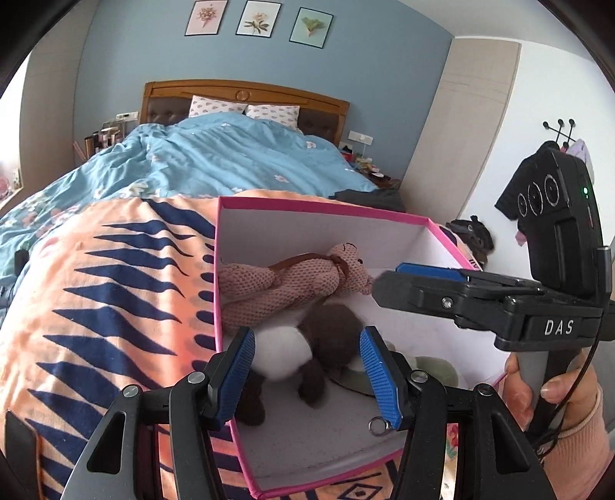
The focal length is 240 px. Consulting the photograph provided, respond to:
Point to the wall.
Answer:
(512, 141)

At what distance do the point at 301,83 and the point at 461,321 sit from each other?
7.028 feet

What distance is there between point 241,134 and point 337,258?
127.0 centimetres

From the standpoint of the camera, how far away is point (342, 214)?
27.2 cm

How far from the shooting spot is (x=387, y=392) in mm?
76

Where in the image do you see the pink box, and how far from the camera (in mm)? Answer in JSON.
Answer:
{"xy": [318, 207], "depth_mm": 257}

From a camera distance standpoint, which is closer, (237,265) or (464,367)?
(237,265)

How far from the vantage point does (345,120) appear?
1.727 meters

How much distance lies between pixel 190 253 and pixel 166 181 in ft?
1.588

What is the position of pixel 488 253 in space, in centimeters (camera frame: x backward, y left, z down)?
(-136.4, -130.6, -13.2)

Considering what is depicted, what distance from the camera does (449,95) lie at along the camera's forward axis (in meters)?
1.475

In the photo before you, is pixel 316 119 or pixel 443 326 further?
pixel 316 119

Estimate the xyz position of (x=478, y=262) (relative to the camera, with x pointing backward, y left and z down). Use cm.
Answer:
(-135.3, -118.1, -6.2)

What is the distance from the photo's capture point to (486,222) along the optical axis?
137.9 cm

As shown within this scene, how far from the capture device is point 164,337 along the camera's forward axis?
0.640 feet

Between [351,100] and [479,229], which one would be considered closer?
[479,229]

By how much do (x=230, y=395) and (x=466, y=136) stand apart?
2.243 m

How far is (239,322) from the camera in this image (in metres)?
0.210

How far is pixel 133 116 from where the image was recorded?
4.291 ft

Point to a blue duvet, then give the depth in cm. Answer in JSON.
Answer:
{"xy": [215, 162], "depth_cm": 80.7}
